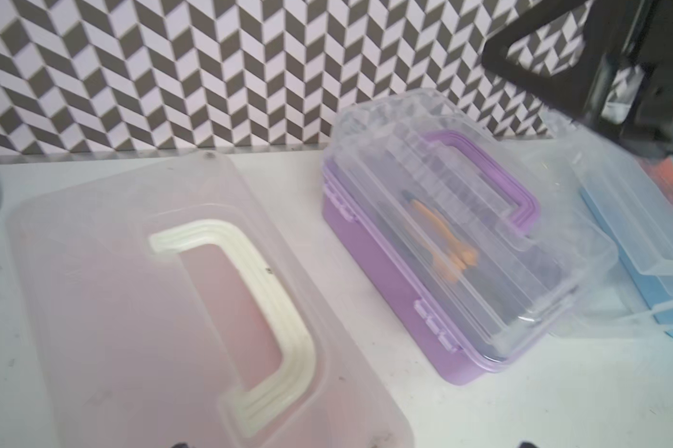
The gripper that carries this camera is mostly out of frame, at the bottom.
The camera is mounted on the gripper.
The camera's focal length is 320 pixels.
L/R of the purple handle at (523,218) w.r.t. gripper:
right
fingertip plane to the purple handle:
0.219 m
